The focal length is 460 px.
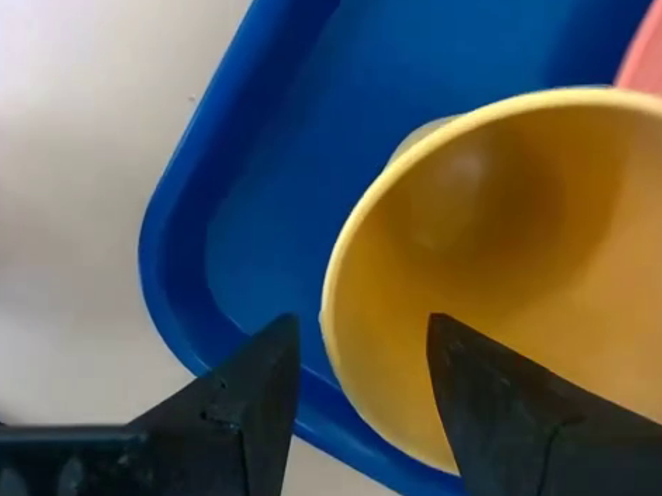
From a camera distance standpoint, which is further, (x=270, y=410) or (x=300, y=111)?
(x=300, y=111)

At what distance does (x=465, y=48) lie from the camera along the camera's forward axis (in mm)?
183

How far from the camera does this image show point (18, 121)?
7.92 inches

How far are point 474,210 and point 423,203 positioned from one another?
0.020 metres

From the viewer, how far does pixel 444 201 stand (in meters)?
0.178

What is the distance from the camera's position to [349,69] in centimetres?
18.7

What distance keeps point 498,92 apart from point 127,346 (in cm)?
21.5

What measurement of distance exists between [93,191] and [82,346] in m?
0.085

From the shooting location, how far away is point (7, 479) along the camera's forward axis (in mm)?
36

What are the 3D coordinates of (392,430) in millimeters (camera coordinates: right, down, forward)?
(15, 45, 111)

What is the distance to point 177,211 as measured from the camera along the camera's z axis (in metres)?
0.193

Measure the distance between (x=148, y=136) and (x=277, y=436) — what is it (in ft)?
0.541

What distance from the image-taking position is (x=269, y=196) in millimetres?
206

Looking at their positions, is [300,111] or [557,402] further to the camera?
[300,111]

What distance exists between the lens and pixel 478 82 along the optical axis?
18.7 cm

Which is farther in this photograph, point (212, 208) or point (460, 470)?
point (212, 208)

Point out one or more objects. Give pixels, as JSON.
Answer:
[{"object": "cup", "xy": [544, 263]}]

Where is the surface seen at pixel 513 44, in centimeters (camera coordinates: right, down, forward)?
(7.3, -8.1, 18.3)
